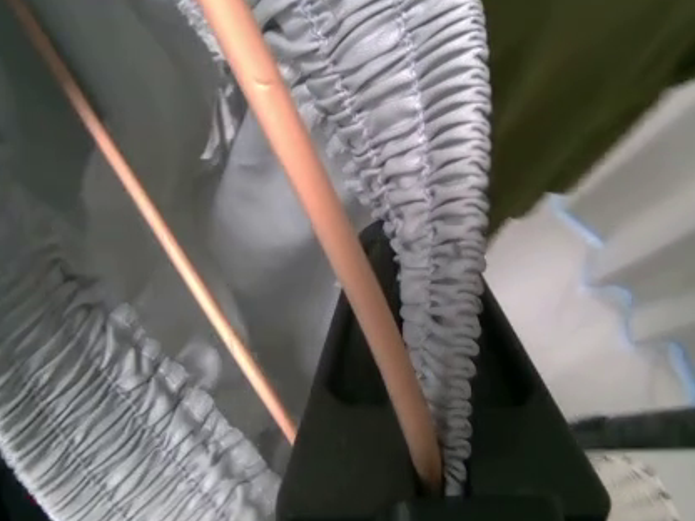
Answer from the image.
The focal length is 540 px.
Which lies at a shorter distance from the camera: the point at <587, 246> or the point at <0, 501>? The point at <0, 501>.
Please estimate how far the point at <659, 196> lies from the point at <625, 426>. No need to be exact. 2 ft.
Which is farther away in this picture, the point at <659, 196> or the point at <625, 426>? The point at <659, 196>.
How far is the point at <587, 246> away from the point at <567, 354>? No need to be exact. 1 ft.
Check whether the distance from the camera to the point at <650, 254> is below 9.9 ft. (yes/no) Yes.
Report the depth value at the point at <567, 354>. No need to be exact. 4 ft.
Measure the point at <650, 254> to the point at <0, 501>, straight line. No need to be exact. 4 ft.
